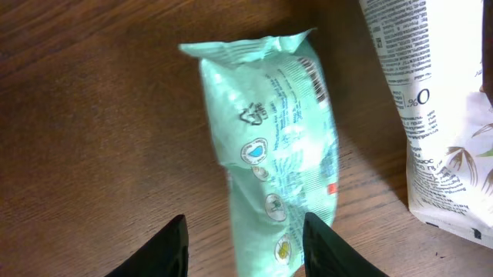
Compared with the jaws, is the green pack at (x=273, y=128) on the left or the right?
Right
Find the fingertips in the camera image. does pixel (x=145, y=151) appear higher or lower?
Higher
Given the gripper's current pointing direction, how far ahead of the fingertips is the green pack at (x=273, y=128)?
Approx. 2.2 cm
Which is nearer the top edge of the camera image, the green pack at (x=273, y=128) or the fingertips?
The green pack at (x=273, y=128)
